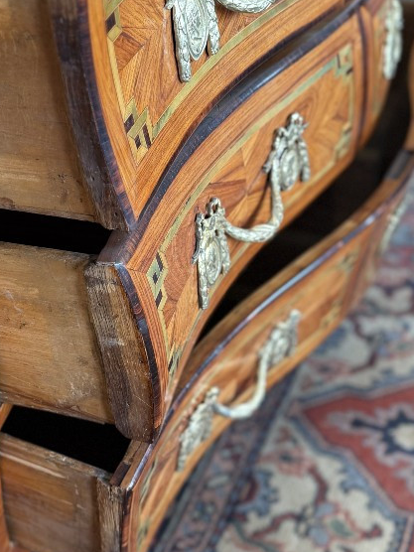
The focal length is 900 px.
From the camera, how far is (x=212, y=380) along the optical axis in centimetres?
82

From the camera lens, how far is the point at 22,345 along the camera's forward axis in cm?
63

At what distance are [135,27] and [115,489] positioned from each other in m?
0.33

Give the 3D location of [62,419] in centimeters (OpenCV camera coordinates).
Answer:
(-14, 13, 83)

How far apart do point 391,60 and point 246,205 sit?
36 cm

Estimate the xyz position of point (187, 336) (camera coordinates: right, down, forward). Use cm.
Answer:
(-2, 5, 72)

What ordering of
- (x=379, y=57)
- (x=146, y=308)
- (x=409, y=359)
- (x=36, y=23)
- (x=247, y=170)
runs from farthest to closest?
1. (x=409, y=359)
2. (x=379, y=57)
3. (x=247, y=170)
4. (x=146, y=308)
5. (x=36, y=23)

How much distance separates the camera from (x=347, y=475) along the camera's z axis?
1176 mm

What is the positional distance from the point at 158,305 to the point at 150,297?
2 centimetres

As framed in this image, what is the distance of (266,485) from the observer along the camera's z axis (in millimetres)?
1159

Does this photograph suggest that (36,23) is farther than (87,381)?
No

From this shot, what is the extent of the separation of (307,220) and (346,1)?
36cm

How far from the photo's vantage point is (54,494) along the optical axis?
0.70 metres

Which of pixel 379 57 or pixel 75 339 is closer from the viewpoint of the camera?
pixel 75 339

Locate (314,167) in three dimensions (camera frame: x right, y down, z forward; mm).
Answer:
(106, -108, 922)

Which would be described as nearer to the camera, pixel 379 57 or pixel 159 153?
pixel 159 153

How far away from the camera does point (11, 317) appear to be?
618 millimetres

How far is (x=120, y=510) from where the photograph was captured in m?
0.67

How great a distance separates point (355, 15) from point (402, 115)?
39 centimetres

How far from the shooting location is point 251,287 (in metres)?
1.10

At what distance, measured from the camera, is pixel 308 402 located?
1.28 m

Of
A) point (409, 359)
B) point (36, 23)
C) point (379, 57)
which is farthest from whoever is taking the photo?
point (409, 359)

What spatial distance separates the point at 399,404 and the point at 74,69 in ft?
3.01
